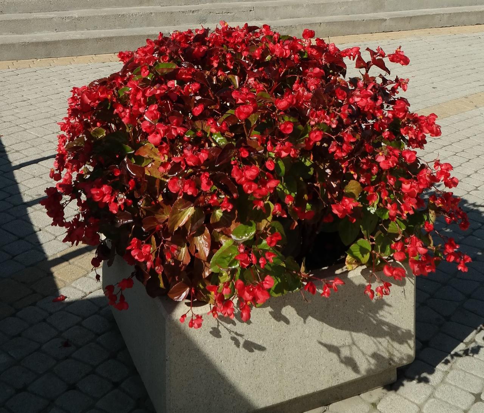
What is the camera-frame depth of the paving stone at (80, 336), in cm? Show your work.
Edge pixels: (64, 337), (93, 334)
Actual size across the view ≈ 16.3 cm
Size in the image = √((93 - 64)² + (337 - 334)²) = 29 px
Focal length ≈ 620 px
Distance from the camera = focal length · actual size / size in the image = 620 · 16.3 / 29 = 348.5 cm
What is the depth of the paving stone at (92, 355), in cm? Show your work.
Edge pixels: (80, 361), (104, 347)
Actual size across the view ≈ 14.6 cm
Size in the image = √((104 - 80)² + (361 - 347)²) = 28 px
Distance from the camera = focal length · actual size / size in the image = 620 · 14.6 / 28 = 323.3 cm
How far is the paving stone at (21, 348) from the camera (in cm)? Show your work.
Edge pixels: (0, 356), (37, 344)
Actual size across the view ≈ 21.5 cm
Size in the image = √((37 - 0)² + (356 - 344)²) = 39 px
Distance from the camera = focal length · actual size / size in the image = 620 · 21.5 / 39 = 341.8 cm
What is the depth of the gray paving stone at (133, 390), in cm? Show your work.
Edge pixels: (127, 378), (145, 400)
Actual size across the view ≈ 14.6 cm
Size in the image = √((145 - 127)² + (400 - 378)²) = 28 px
Distance from the camera = focal length · actual size / size in the image = 620 · 14.6 / 28 = 323.3 cm
